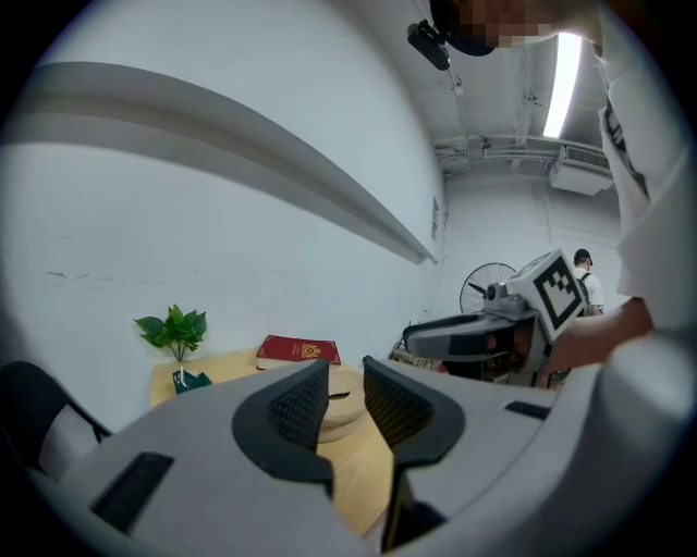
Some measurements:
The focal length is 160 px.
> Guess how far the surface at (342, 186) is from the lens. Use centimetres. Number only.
73.3
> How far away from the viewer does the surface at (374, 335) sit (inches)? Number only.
54.4
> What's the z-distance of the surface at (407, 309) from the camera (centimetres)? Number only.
200.5
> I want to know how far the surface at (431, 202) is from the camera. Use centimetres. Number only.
181.6
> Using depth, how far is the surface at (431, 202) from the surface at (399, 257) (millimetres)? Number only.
946
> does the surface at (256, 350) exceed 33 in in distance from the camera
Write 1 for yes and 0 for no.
0
